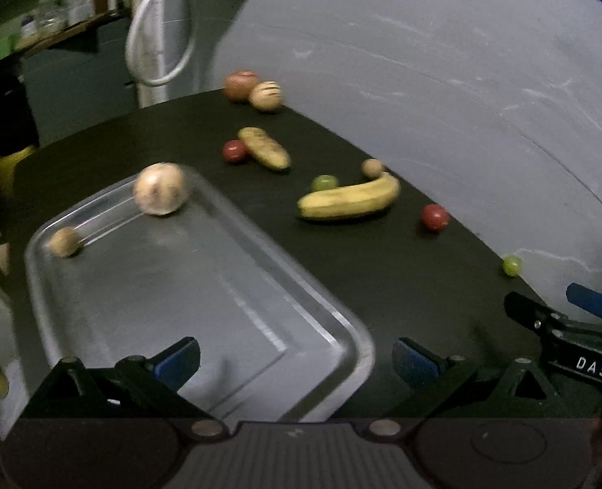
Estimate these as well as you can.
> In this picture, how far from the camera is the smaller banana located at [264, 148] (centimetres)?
33.4 centimetres
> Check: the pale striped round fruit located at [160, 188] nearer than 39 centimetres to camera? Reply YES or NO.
YES
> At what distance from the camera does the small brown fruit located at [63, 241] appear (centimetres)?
21.4 centimetres
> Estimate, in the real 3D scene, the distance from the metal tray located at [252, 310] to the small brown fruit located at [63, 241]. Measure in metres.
0.189 metres
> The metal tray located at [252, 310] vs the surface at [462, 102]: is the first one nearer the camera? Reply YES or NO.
YES
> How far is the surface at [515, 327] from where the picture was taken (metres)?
0.248 metres
